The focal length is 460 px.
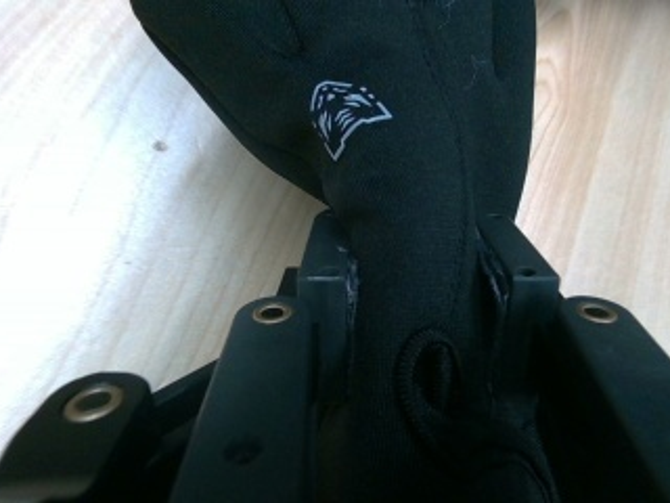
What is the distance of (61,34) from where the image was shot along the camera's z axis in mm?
166

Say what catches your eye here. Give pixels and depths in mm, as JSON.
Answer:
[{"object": "black glove", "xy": [405, 158], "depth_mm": 89}]

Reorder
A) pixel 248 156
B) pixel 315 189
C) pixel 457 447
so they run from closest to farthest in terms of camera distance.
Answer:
1. pixel 457 447
2. pixel 315 189
3. pixel 248 156

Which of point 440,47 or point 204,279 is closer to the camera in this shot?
point 440,47

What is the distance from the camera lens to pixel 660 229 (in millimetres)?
186

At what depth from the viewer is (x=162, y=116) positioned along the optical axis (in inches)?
6.40

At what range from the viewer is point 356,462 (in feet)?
0.26

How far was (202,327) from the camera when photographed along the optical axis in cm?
14.3

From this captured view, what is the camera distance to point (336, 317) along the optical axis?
82 millimetres

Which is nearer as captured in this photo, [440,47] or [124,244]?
[440,47]

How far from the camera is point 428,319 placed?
3.24 inches

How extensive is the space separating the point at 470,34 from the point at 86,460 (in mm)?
105

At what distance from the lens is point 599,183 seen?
188 mm

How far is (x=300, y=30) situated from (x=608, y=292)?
15.2 cm

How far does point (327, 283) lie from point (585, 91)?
190 mm

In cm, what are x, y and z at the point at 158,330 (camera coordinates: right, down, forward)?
(-5.2, 2.3, 14.1)

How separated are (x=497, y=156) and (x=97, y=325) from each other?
0.12 m

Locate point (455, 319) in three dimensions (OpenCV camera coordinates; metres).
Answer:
(0.022, 0.013, 0.083)
